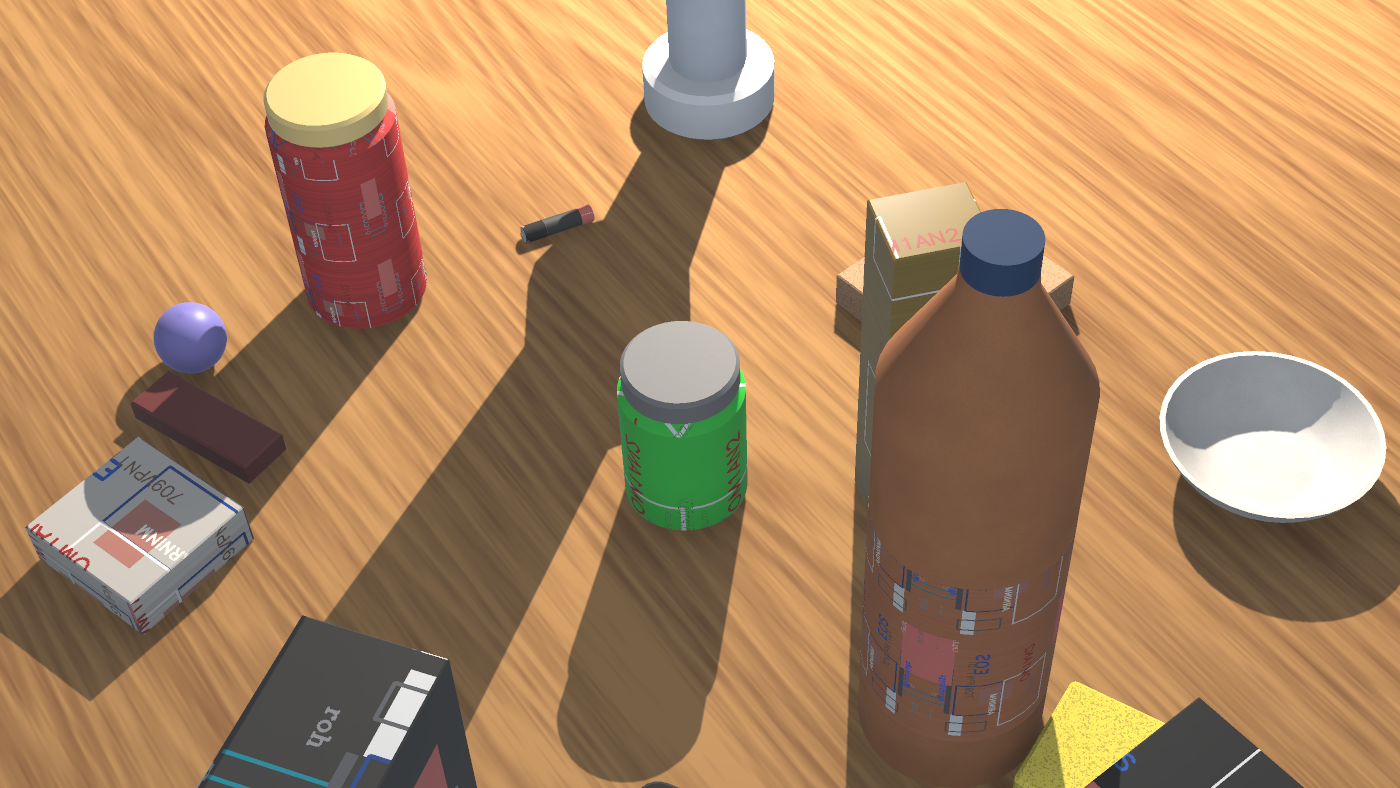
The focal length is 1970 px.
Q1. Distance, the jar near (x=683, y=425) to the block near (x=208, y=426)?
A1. 10.9in.

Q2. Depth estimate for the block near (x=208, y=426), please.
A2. 41.9in.

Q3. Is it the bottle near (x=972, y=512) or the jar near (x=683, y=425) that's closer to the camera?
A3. The bottle.

